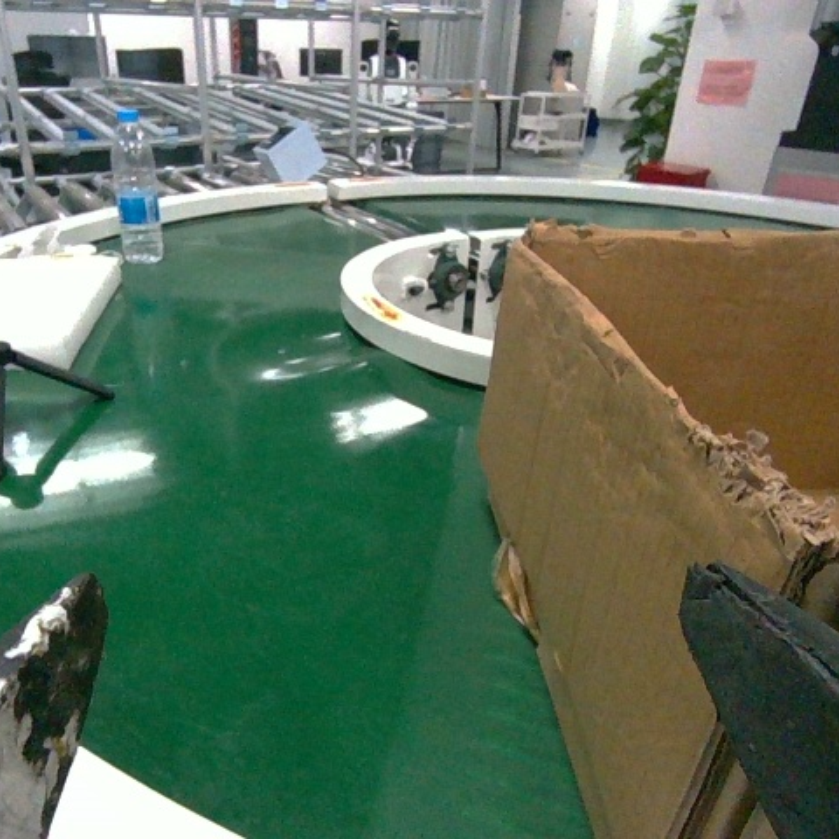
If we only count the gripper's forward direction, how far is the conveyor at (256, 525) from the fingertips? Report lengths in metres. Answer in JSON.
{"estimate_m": 0.323}
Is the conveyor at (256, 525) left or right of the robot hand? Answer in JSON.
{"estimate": "left"}
